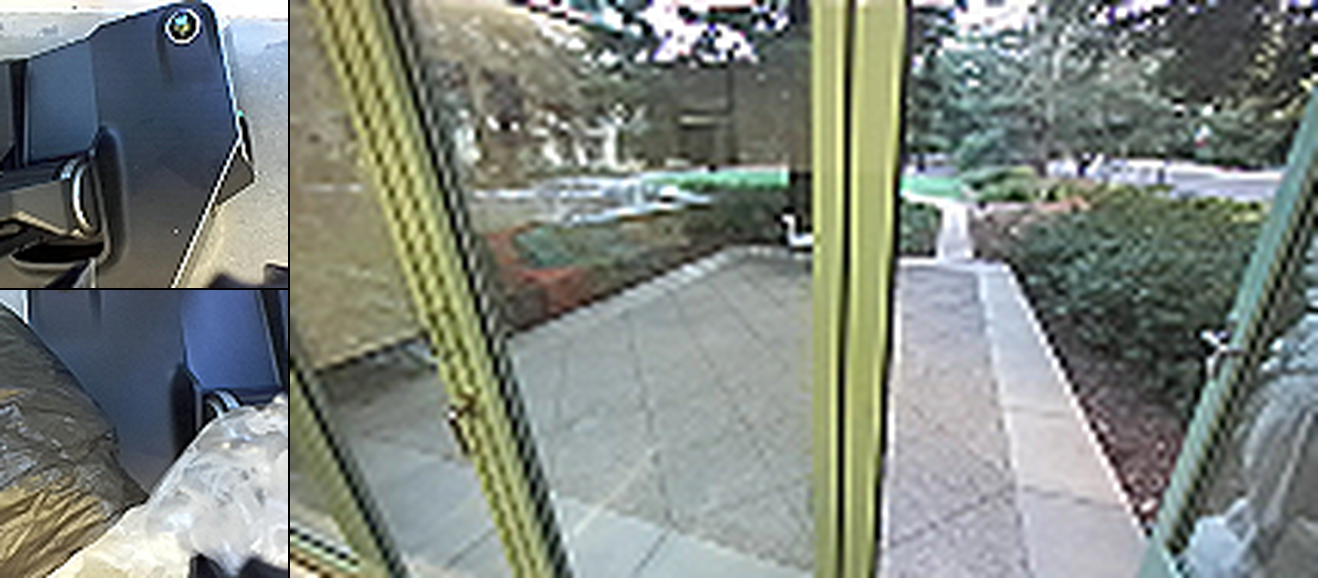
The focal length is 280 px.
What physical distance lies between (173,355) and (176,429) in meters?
0.115

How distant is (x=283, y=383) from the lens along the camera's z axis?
0.492 meters

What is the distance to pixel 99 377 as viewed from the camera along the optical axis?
406 mm

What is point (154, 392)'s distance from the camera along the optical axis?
0.413 metres

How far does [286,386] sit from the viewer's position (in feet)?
1.589

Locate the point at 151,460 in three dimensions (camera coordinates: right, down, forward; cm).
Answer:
(1.1, 3.7, 39.8)

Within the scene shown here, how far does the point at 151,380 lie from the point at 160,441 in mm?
93

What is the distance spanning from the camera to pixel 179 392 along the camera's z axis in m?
0.417

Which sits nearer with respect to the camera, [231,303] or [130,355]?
[130,355]

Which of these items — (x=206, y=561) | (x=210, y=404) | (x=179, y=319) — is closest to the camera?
(x=206, y=561)

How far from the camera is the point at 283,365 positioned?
0.488 m

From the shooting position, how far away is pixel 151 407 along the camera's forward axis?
1.340 ft

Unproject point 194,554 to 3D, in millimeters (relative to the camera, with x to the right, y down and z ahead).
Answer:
(20, 49, 111)

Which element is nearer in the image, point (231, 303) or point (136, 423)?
point (136, 423)

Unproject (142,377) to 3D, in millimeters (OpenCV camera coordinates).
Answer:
(-2, -84, 414)

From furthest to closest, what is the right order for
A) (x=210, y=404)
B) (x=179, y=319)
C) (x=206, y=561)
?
(x=179, y=319) → (x=210, y=404) → (x=206, y=561)

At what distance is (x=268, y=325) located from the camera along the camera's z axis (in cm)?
50.8

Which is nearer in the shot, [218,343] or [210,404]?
[210,404]

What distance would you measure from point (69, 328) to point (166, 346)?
0.145 meters

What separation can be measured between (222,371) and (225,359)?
0.025 m

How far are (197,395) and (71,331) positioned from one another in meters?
0.202

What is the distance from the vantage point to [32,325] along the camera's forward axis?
1.299 ft

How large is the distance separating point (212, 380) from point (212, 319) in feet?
0.382
